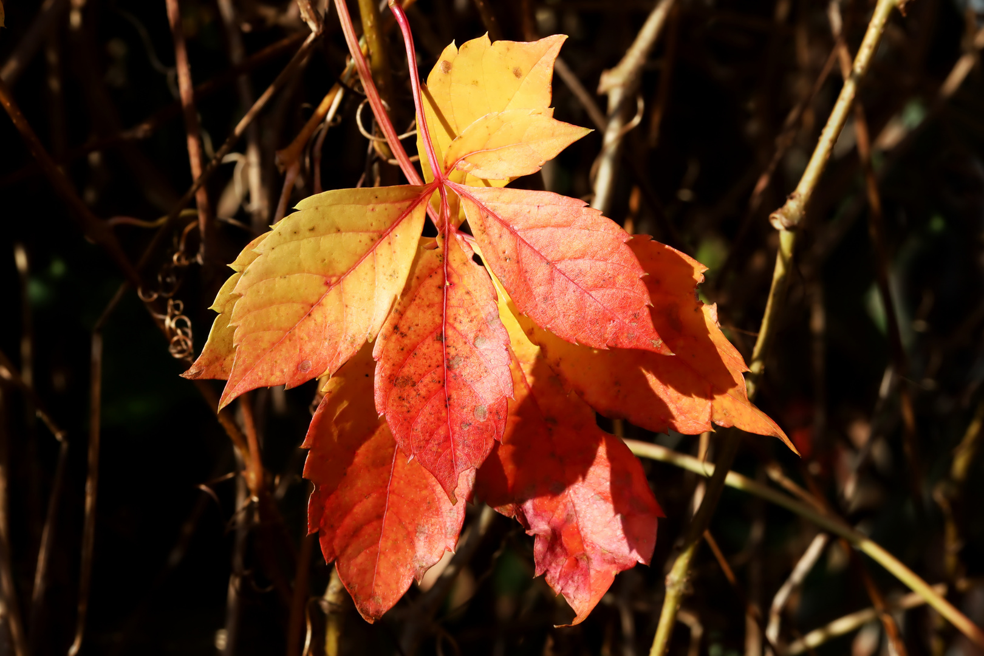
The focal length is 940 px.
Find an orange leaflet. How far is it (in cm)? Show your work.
Location: (567, 483)
Edge pixels: (502, 300), (608, 586)
Apparent span = sqrt((608 - 502)^2 + (586 - 300)^2) = 305 px
Real span: about 7.5 cm
Depth = focal length * real span / apparent span = 940 * 7.5 / 305 = 23.1 cm
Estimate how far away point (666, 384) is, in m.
0.227
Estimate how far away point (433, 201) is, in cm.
22.9
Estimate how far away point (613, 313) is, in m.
0.207
